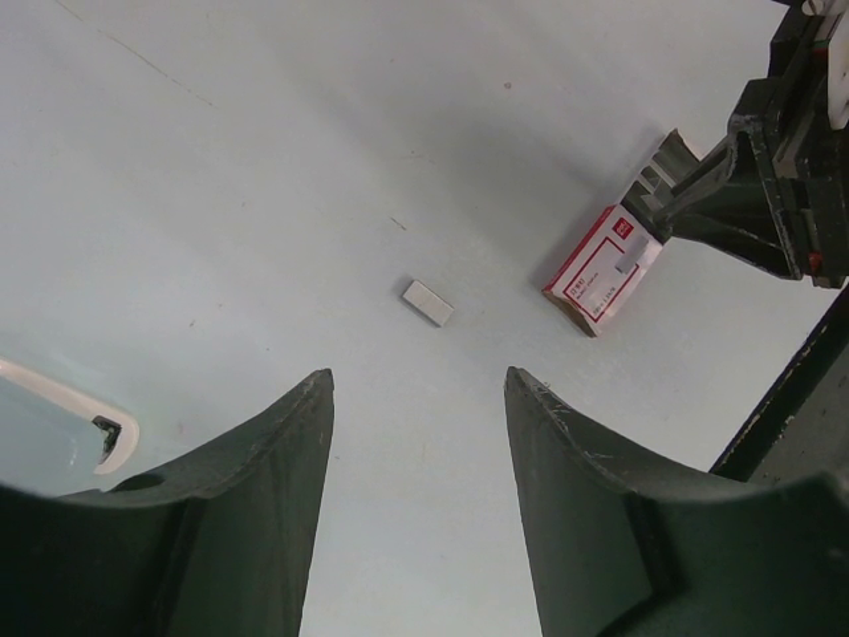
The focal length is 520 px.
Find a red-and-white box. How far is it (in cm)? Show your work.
Pixel: (597, 279)
Edge pixels: (568, 315), (640, 223)
Span in the image = √((640 - 568)² + (315 - 223)²) = 117 px
Physical span ≈ 7.0 cm
Distance = focal length × physical span / span in the image = 520 × 7.0 / 117 = 31.1 cm
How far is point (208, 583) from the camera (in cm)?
6.6
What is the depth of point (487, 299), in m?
0.29
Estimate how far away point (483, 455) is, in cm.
28.7
